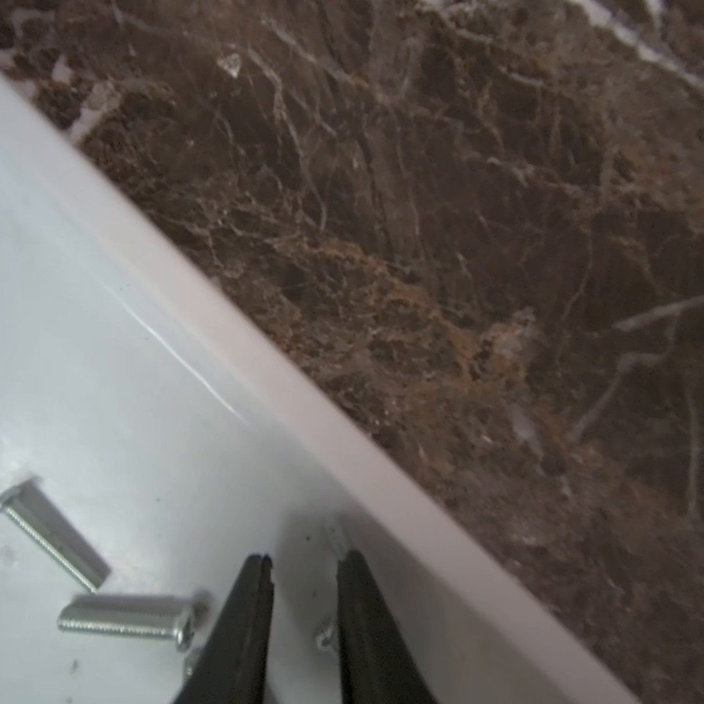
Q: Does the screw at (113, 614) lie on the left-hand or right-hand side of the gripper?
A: That's left.
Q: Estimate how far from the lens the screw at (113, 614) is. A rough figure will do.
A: It's 0.10 m away.
